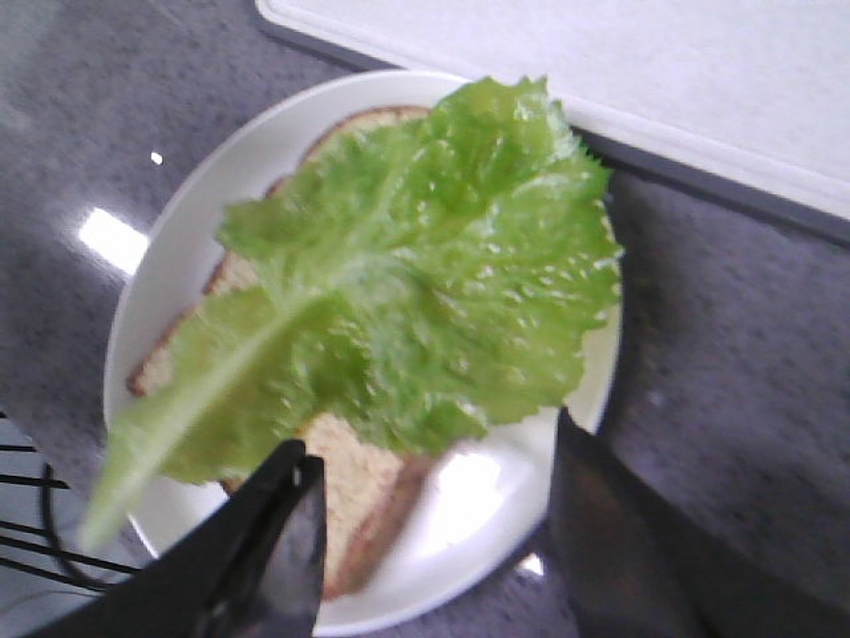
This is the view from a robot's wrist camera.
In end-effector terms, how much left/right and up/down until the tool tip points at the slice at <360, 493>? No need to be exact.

1 in left and 2 in down.

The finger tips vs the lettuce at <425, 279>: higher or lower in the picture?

Lower.

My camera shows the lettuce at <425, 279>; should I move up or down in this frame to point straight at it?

Up.

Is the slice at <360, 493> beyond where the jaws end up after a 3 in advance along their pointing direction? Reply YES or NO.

NO.

